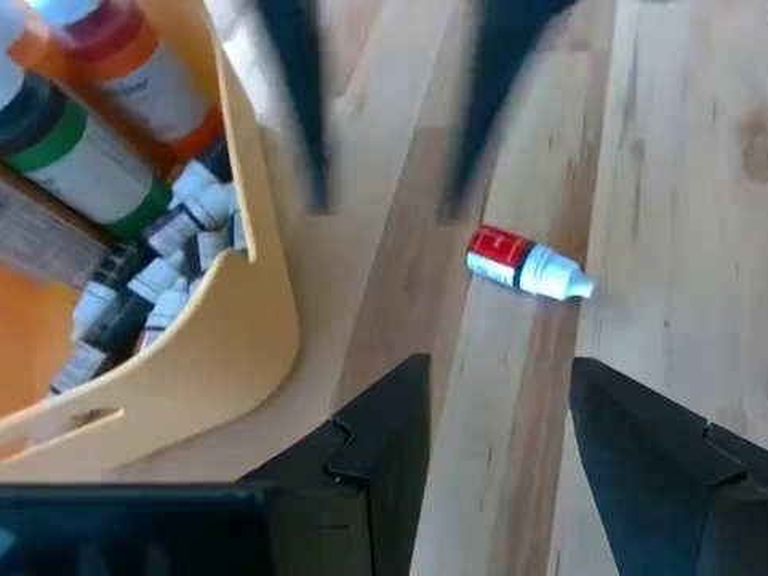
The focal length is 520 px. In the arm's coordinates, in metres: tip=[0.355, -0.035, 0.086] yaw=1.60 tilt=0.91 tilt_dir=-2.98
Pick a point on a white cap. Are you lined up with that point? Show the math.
White cap: at (532, 268)
Going straight down, the gripper lands at: (532, 468)
Gap right in the image ≈ 0.005 m
Gap up in the image ≈ 0.068 m
Image right, in the arm's axes = (cos(yaw), sin(yaw)) = (cos(1.60), sin(1.60)) = (-0.029, 1.000)
Image up, in the arm's axes = (-sin(yaw), cos(yaw)) = (-1.000, -0.029)
Move = gap right * image right + gap up * image up = 0.005 * (-0.029, 1.000) + 0.068 * (-1.000, -0.029) = (-0.068, 0.003) m
Target = tip + move = (0.355, -0.035) + (-0.068, 0.003) = (0.287, -0.032) m
Length of the move = sqrt((-0.068)^2 + 0.003^2) = 0.068 m
Lined up (within 0.02 m)? 0.068 >= 0.02, so no
